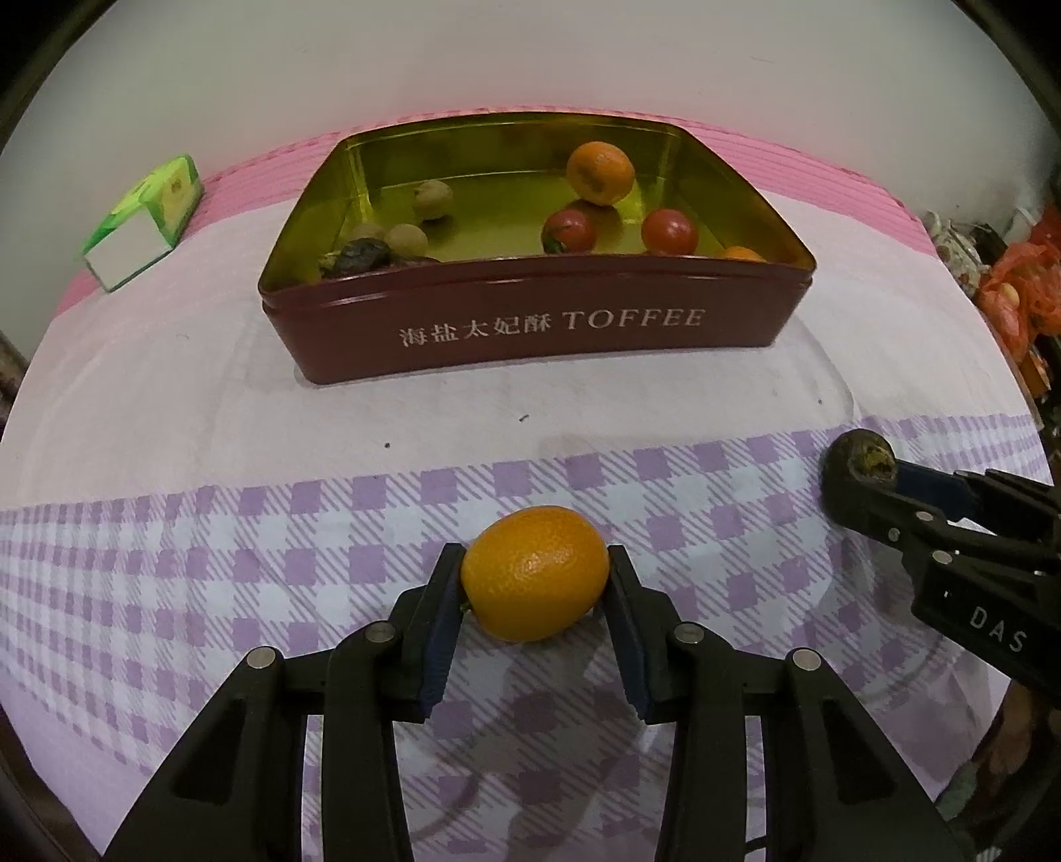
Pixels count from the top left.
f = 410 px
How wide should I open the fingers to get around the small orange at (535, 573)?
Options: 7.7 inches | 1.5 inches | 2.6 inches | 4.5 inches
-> 1.5 inches
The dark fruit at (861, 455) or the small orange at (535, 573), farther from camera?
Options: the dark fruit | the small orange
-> the dark fruit
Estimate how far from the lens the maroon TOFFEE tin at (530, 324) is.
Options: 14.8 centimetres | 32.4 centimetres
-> 14.8 centimetres
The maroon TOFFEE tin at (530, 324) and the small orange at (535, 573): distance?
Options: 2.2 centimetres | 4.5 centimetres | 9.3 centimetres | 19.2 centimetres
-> 9.3 centimetres
